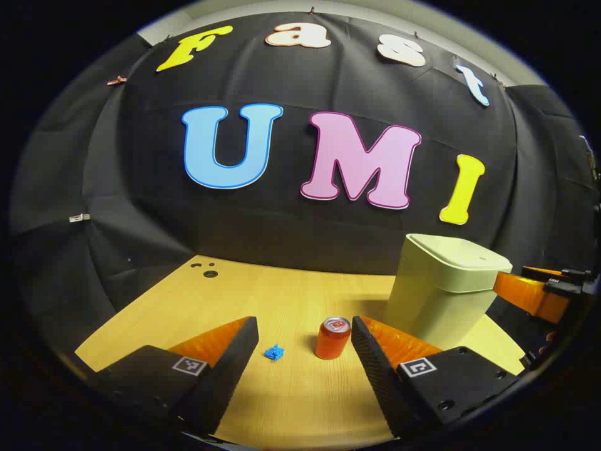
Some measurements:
**Estimate the real-world distance between point column 446, row 148 and point column 371, row 211.**
0.364 m

**What's the range from the camera to point column 201, row 264?**
Maybe 0.709 m.

**Of point column 293, row 295 and point column 398, row 260, which sits deeper in the scene?**
It's point column 398, row 260.

**What is the true 3D distance from point column 201, row 264 to point column 335, row 143?**
It comes to 0.686 m.

